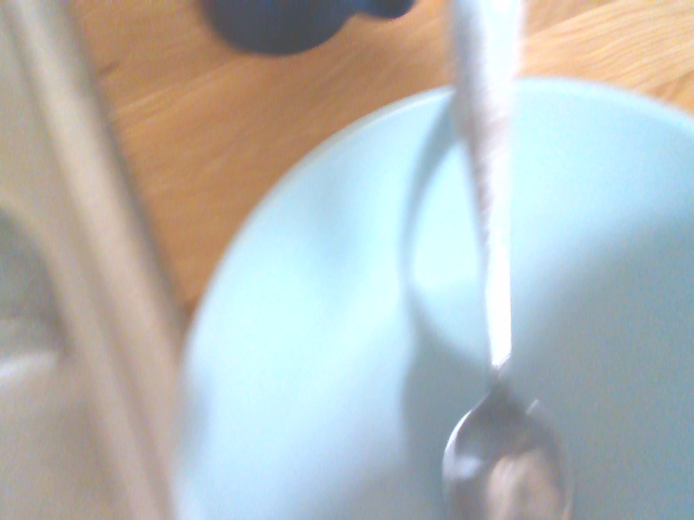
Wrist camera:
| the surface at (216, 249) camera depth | 31.9 centimeters. |
